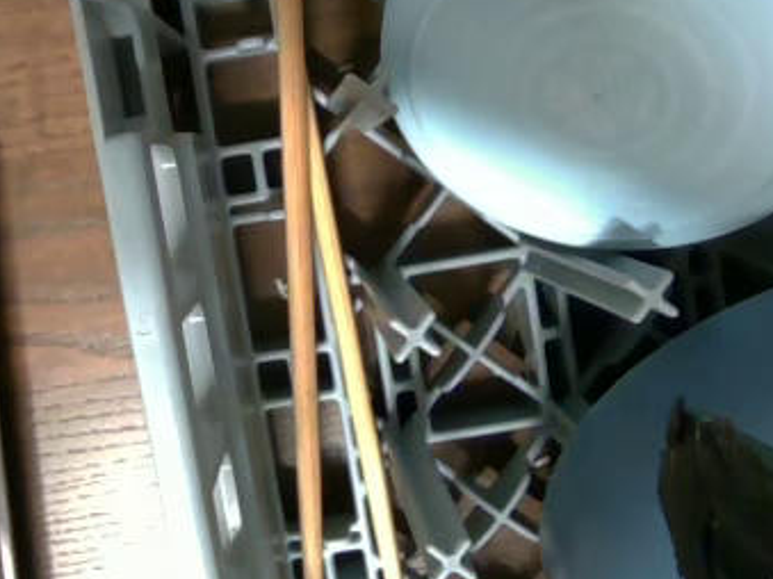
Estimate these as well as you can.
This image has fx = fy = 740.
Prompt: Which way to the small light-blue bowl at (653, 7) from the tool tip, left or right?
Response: Right.

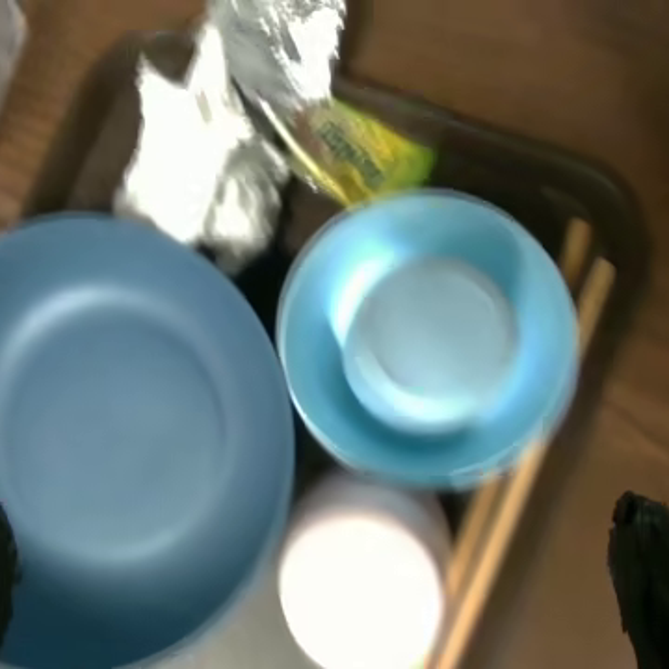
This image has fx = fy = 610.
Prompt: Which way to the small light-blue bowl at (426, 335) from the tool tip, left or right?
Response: Right.

